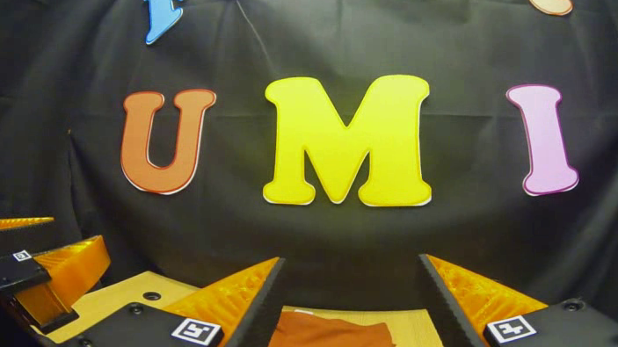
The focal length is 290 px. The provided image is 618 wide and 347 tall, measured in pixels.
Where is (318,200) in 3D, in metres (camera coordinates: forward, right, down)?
(0.586, 0.019, 0.065)

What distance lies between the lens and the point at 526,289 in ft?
1.738

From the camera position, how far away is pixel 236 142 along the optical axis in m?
0.615

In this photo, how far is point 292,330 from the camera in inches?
22.43

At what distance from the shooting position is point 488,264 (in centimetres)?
53.5

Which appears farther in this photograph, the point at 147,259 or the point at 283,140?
the point at 147,259

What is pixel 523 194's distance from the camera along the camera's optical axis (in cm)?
49.1

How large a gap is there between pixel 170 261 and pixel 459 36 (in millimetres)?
1026

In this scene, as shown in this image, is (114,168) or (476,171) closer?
(476,171)

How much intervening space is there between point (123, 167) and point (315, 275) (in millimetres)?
606

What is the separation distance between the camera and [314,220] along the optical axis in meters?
0.589

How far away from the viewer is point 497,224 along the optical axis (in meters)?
0.510

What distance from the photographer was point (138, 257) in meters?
0.775

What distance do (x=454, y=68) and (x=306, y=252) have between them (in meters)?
0.575

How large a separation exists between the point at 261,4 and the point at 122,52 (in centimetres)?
52.0

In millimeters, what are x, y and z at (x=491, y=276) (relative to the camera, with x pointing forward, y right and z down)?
(542, 422, 305)

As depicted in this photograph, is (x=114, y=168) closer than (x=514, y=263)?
No

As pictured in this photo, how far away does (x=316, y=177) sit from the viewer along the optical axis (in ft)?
1.924

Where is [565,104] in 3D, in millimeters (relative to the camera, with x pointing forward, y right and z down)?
(461, 625, -171)

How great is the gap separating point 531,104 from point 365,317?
72.2cm

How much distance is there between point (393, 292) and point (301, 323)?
0.769 feet
